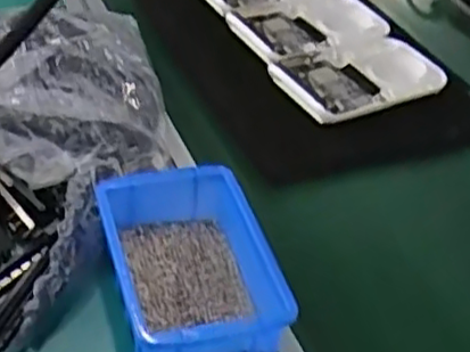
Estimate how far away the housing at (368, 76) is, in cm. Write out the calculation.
Endpoints: (289, 97), (434, 62)
Actual size ≈ 14.4 cm
Size in pixels = √((434 − 289)² + (97 − 62)²) = 149 px
Focal length ≈ 770 px
Distance from the camera = focal length × actual size ÷ size in pixels = 770 × 14.4 ÷ 149 = 74.4 cm
